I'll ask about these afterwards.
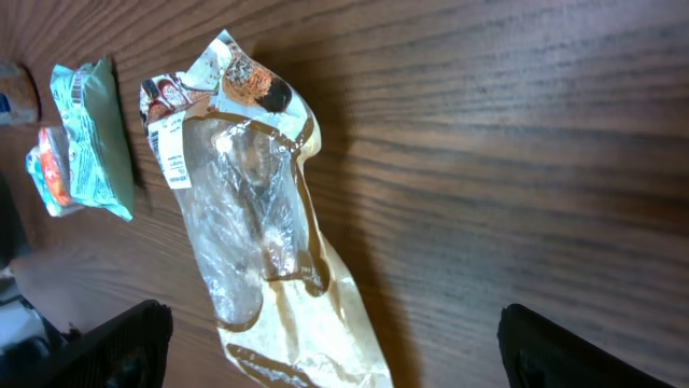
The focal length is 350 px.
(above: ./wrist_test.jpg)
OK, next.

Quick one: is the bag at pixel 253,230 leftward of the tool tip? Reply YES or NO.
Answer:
YES
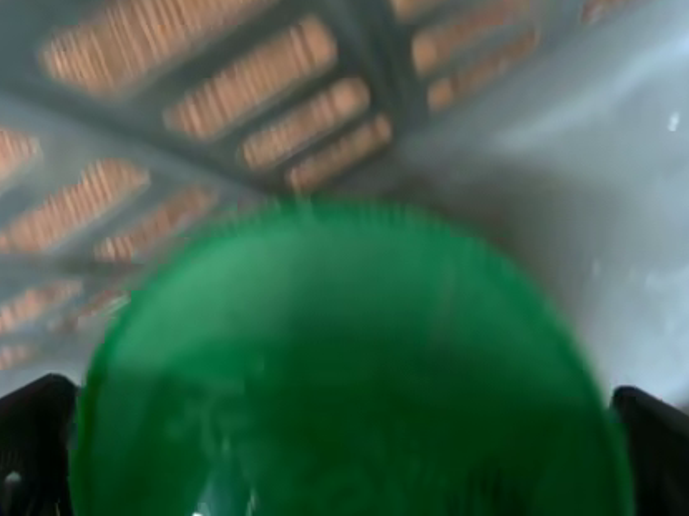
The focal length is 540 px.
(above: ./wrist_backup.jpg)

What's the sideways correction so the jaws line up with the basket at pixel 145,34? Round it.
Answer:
2 centimetres to the left
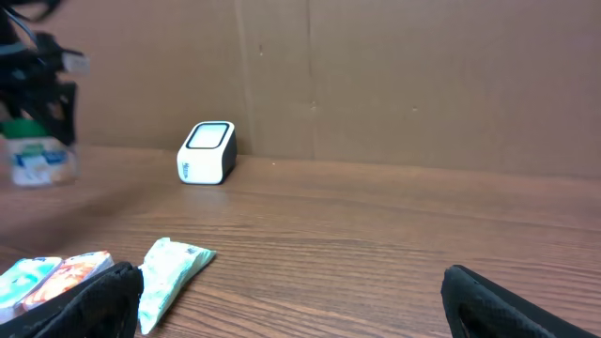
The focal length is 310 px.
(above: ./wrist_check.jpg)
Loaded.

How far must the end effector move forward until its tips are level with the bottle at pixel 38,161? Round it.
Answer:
27 centimetres
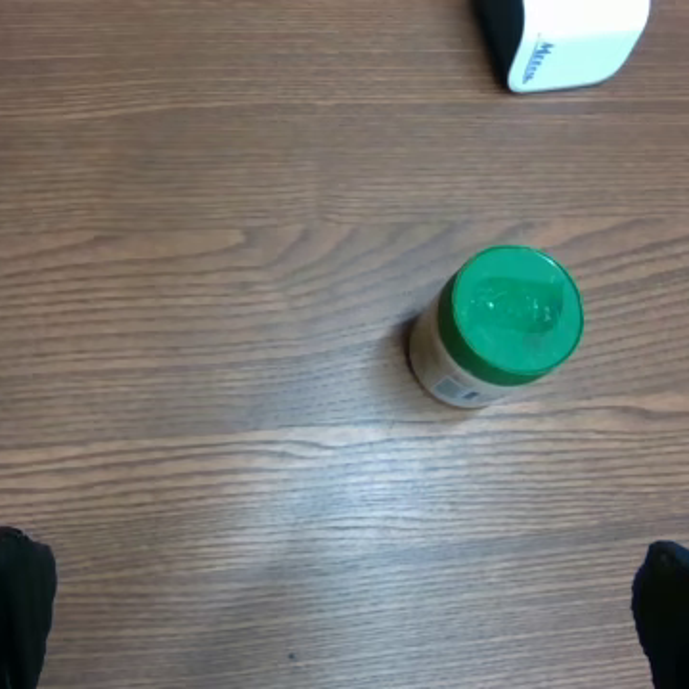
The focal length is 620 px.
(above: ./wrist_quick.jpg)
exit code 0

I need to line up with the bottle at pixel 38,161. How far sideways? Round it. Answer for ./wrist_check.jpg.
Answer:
32 centimetres to the left
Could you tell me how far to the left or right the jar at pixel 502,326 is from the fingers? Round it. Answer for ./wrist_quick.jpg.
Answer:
7 centimetres to the right
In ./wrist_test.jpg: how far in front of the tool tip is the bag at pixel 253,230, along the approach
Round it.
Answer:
8 centimetres
